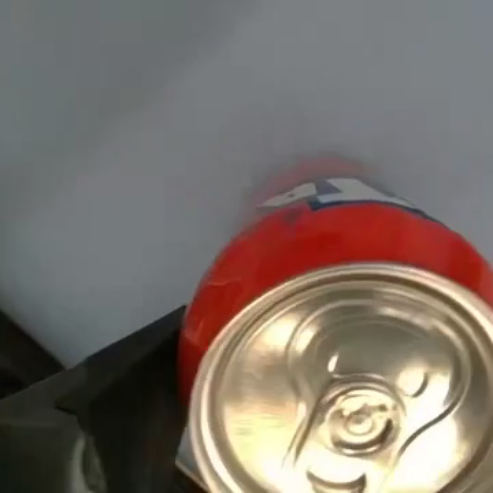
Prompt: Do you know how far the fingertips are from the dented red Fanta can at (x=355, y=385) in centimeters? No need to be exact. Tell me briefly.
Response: Around 3 centimeters, I'd say.

